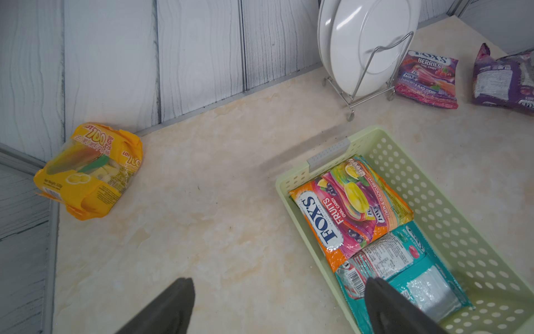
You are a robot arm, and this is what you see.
**Question:** Planning a pinch grasp on the yellow bag at (x=84, y=179): how wide is it?
**Answer:** 14.0 centimeters

**Question:** Find the distance between the basket at (x=475, y=274) and the camera.
**Answer:** 25.6 centimeters

**Question:** From where this photo was taken, how far away is the yellow bag at (x=84, y=179)?
**Answer:** 34.2 centimeters

